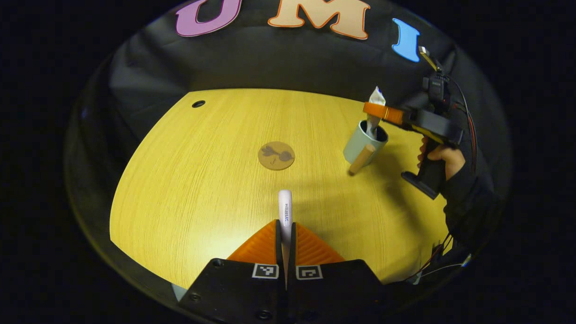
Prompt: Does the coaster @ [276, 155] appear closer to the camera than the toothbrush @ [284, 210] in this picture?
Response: nope

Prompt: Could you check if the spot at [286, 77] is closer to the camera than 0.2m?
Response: nope

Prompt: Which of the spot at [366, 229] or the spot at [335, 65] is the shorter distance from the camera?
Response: It's the spot at [366, 229].

